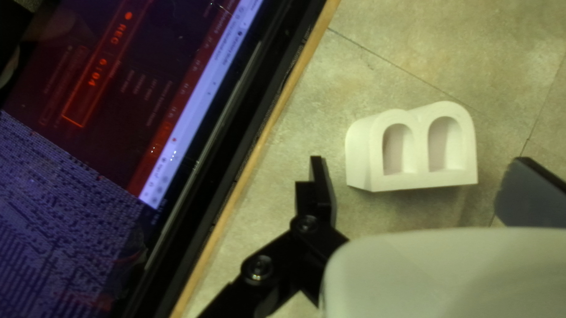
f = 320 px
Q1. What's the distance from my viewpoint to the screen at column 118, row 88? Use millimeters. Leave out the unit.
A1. 213

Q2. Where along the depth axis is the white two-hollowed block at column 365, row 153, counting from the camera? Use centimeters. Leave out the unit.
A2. 17.7

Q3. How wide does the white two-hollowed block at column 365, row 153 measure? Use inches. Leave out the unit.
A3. 1.7

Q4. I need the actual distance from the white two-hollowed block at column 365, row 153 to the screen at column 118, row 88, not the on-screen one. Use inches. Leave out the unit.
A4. 6.6

